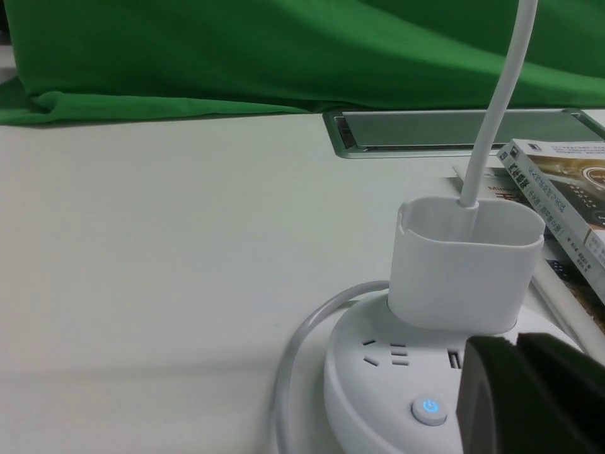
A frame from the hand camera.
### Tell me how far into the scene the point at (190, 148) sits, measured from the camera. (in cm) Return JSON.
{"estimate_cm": 55.5}

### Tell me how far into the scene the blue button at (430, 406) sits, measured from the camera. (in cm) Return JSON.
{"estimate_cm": 25.8}

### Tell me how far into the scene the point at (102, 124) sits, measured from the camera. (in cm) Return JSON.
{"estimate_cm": 59.9}

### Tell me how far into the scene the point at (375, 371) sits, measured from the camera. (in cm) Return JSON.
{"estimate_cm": 27.8}

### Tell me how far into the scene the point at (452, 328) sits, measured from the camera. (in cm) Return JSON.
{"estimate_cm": 30.2}

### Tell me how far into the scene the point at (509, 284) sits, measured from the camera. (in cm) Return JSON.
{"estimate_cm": 28.5}

